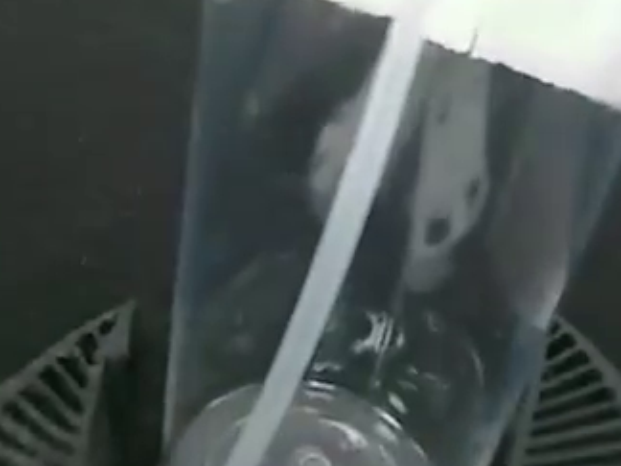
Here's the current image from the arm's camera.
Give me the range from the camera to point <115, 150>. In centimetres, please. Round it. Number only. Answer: 19
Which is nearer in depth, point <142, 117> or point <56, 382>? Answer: point <56, 382>
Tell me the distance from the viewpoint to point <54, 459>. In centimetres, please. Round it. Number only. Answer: 10
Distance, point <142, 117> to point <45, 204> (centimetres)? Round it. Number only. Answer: 4
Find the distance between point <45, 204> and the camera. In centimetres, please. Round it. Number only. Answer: 17
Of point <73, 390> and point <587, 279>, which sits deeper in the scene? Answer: point <587, 279>
